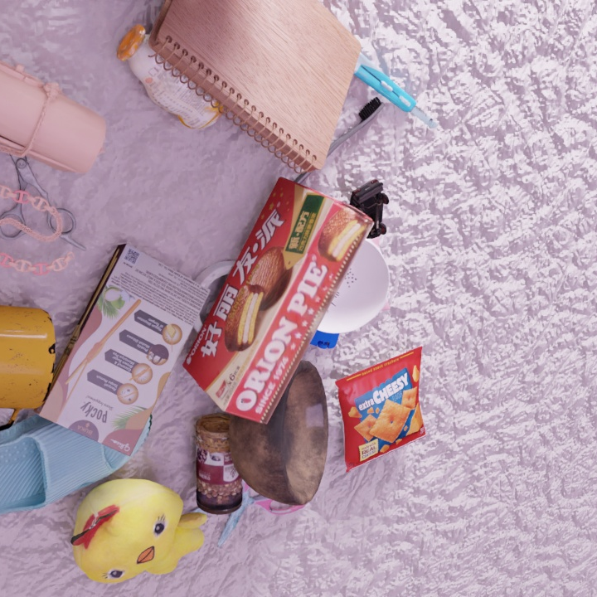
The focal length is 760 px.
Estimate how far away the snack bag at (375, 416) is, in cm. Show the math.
Edges: (421, 347), (347, 469)
Real size ≈ 18.6 cm
Size in pixels = √((421 − 347)² + (469 − 347)²) = 143 px
Distance from the camera = focal length × real size / size in pixels = 760 × 18.6 / 143 = 98.9 cm
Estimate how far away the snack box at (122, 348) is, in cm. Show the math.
Edges: (167, 265), (81, 434)
Real size ≈ 19.1 cm
Size in pixels = √((167 − 81)² + (434 − 265)²) = 190 px
Distance from the camera = focal length × real size / size in pixels = 760 × 19.1 / 190 = 76.4 cm
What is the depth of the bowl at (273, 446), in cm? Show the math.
Edges: (303, 360), (303, 504)
Real size ≈ 16.5 cm
Size in pixels = 504 − 360 = 144 px
Distance from the camera = focal length × real size / size in pixels = 760 × 16.5 / 144 = 87.1 cm
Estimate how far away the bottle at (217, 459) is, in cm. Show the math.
Edges: (217, 413), (219, 514)
Real size ≈ 11.9 cm
Size in pixels = √((219 − 217)² + (514 − 413)²) = 101 px
Distance from the camera = focal length × real size / size in pixels = 760 × 11.9 / 101 = 89.5 cm
